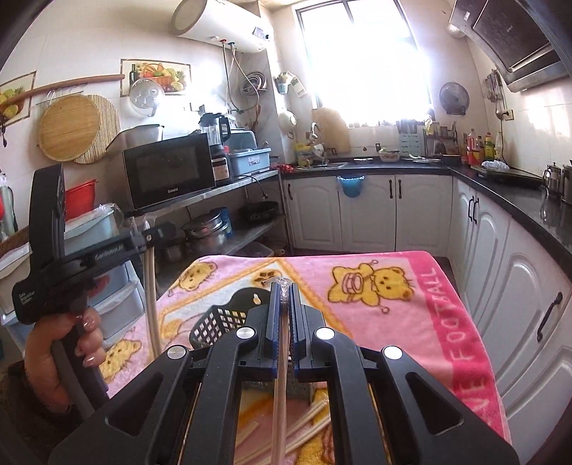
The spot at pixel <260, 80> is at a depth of 1.57m.
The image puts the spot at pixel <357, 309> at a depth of 0.43m.
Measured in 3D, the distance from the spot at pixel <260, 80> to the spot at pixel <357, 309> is 1.90m.
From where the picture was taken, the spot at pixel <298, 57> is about 1.70m away.
